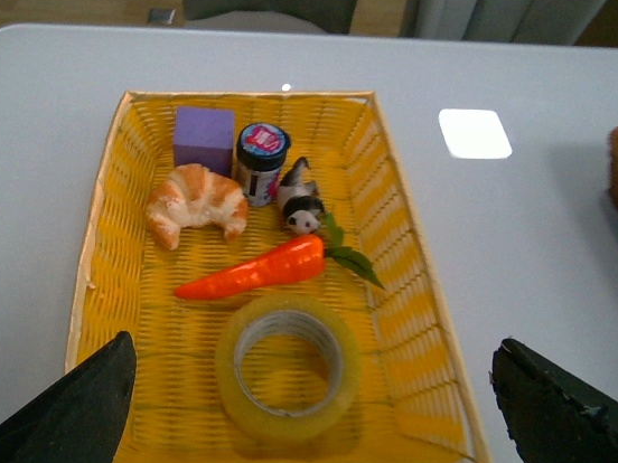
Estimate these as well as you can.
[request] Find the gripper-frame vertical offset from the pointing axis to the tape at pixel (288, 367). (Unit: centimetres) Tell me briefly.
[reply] You'd move 20.3cm down.
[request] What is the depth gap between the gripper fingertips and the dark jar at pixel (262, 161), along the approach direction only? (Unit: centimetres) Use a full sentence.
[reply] The forward offset of the dark jar at pixel (262, 161) from the gripper's fingertips along the approach axis is 31.3cm.
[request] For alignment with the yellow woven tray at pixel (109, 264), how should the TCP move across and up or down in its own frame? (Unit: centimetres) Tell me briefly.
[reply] You'd move 14.3cm left and 12.2cm down.
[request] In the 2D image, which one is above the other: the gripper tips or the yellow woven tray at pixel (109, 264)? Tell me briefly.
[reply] In the 2D image, the yellow woven tray at pixel (109, 264) is above the gripper tips.
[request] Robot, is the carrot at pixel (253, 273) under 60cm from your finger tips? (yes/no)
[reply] Yes.
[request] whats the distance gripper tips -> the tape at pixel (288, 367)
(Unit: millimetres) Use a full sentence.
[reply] The separation between the fingertips and the tape at pixel (288, 367) measures 289mm.
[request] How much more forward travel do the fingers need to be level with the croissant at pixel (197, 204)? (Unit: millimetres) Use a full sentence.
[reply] Depth-wise, along the approach, the croissant at pixel (197, 204) lies in front of the fingers by 310mm.
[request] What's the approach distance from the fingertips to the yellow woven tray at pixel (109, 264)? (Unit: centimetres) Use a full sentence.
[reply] The approach depth from the fingertips to the yellow woven tray at pixel (109, 264) is about 24.3cm.
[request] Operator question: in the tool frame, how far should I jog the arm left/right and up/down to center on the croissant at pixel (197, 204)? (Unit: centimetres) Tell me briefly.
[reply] Shift 7.5cm left and 9.7cm down.
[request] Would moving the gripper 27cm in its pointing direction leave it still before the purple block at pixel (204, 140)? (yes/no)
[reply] Yes.
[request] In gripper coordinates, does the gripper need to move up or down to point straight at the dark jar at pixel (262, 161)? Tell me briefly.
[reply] It's down in the gripper's frame.
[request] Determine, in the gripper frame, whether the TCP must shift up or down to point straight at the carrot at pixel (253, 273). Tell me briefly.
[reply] The gripper should go down.
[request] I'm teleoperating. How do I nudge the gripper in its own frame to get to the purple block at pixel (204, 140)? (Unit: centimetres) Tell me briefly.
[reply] Shift 7.1cm left, 4.7cm down and 34.9cm forward.
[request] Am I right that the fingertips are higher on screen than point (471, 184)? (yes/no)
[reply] No.
